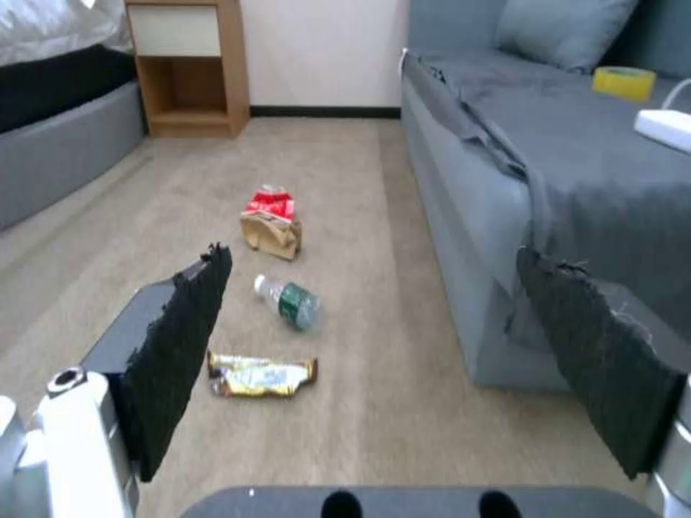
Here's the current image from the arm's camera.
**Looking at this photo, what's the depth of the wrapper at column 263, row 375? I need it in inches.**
25.1

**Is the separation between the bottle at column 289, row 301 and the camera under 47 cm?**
no

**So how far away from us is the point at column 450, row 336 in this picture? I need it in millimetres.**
739

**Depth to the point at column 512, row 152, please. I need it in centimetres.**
52.1

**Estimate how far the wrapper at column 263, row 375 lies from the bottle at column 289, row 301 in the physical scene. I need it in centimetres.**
13.0

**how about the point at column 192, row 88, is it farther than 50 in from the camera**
yes

